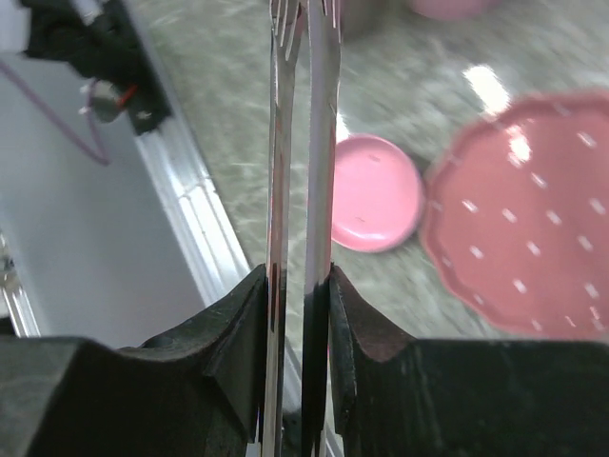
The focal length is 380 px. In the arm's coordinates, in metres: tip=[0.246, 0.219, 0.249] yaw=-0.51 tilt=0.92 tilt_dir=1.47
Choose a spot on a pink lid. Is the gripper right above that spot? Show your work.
Pink lid: pixel (377, 180)
Going straight down, the gripper lands at: (421, 233)
Error right in the picture ≈ -0.041 m
Error up in the picture ≈ 0.050 m
Picture right, in the arm's axes = (cos(yaw), sin(yaw)) = (cos(-0.51), sin(-0.51)) = (0.873, -0.488)
Picture up, in the arm's axes = (-sin(yaw), cos(yaw)) = (0.488, 0.873)
Move = error right × picture right + error up × picture up = -0.041 × (0.873, -0.488) + 0.050 × (0.488, 0.873) = (-0.011, 0.064) m
Target = tip + move = (0.246, 0.219) + (-0.011, 0.064) = (0.235, 0.283) m
Distance to move = √((-0.011)² + 0.064²) = 0.065 m
Lined up (within 0.02 m)? 0.065 ≥ 0.02, so no
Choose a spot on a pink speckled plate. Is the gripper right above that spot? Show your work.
Pink speckled plate: pixel (515, 230)
Going straight down, the gripper lands at: (421, 233)
Error right in the picture ≈ 0.079 m
Error up in the picture ≈ 0.005 m
Picture right, in the arm's axes = (cos(yaw), sin(yaw)) = (cos(-0.51), sin(-0.51)) = (0.873, -0.488)
Picture up, in the arm's axes = (-sin(yaw), cos(yaw)) = (0.488, 0.873)
Move = error right × picture right + error up × picture up = 0.079 × (0.873, -0.488) + 0.005 × (0.488, 0.873) = (0.071, -0.034) m
Target = tip + move = (0.246, 0.219) + (0.071, -0.034) = (0.317, 0.185) m
Distance to move = √(0.071² + (-0.034)²) = 0.079 m
Lined up (within 0.02 m)? 0.079 ≥ 0.02, so no
